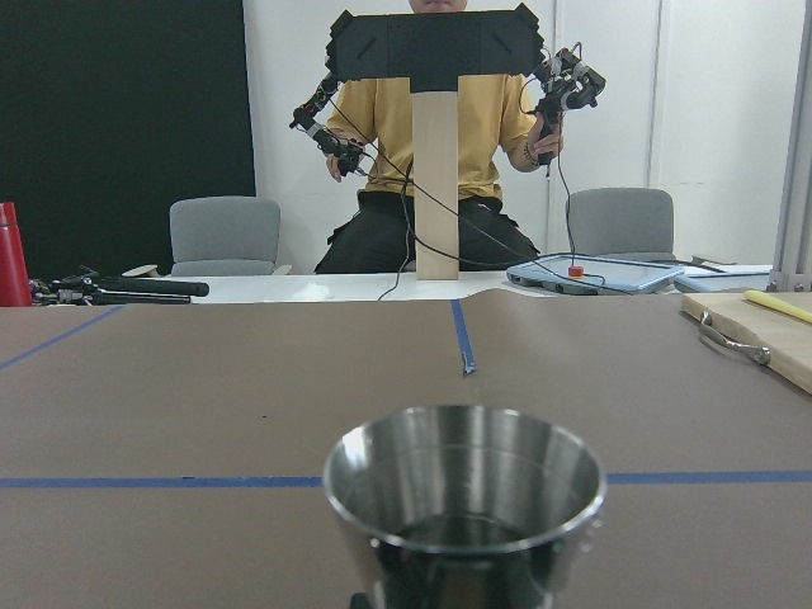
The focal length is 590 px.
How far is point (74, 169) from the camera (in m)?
2.333
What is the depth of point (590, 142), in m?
2.473
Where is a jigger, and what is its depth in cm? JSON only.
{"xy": [466, 506], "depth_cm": 13.5}
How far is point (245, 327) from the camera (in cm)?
61.1
